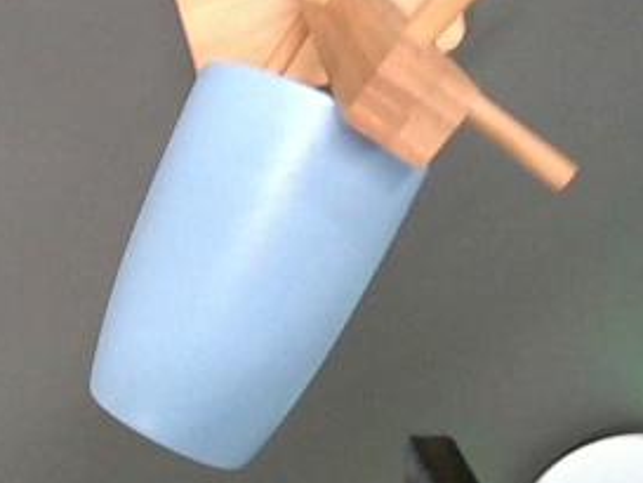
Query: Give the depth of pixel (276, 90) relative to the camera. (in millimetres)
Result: Roughly 248 mm
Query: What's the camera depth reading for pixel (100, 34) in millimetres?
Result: Roughly 543 mm
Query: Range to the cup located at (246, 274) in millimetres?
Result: Roughly 250 mm
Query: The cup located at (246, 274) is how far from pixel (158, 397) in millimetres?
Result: Roughly 44 mm
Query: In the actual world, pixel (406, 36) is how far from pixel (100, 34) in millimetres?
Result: Roughly 353 mm
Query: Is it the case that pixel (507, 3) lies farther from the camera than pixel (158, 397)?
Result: Yes
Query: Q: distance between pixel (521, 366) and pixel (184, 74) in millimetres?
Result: Roughly 306 mm
